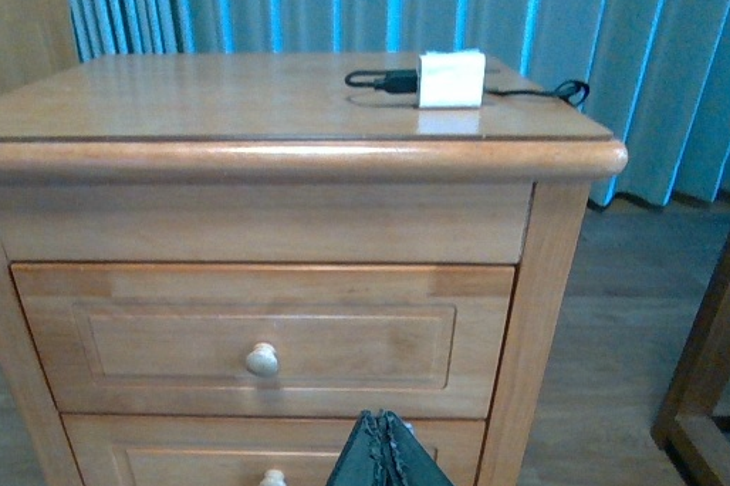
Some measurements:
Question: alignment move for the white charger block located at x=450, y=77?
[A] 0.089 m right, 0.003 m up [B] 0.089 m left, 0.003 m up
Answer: A

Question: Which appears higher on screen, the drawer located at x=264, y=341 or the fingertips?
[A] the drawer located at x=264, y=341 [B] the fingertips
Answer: A

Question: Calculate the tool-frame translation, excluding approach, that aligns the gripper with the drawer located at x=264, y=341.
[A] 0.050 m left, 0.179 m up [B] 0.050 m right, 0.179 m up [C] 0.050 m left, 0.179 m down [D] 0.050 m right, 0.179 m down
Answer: C

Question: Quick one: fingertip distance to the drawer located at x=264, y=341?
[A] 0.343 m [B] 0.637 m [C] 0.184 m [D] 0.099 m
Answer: A

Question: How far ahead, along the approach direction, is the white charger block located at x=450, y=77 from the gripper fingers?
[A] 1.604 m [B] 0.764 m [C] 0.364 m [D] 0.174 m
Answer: C

